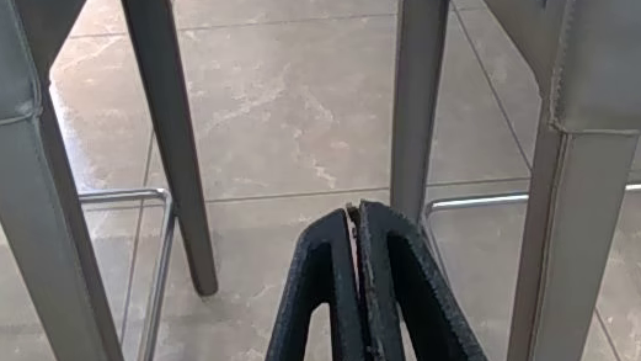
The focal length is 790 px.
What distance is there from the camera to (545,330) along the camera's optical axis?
0.453 m

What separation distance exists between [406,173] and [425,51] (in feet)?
0.470

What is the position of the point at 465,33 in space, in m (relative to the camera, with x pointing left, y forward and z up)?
(-0.284, 1.608, 0.284)

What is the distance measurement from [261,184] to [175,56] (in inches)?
17.03

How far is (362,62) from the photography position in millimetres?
1529

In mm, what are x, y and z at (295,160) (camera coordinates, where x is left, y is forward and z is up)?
(41, 1278, 29)

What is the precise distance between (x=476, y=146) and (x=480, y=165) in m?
0.049

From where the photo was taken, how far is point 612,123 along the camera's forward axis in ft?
1.239

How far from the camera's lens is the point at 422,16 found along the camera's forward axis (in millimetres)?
745

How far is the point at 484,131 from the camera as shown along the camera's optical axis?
4.355ft

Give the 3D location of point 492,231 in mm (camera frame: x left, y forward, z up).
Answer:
(-241, 1125, -73)

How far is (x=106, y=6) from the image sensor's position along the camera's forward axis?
5.818 feet

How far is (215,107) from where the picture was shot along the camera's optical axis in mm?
1421

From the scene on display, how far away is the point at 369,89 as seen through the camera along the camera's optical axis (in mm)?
1445

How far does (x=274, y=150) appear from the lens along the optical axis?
4.284ft

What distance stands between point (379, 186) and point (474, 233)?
17.2cm
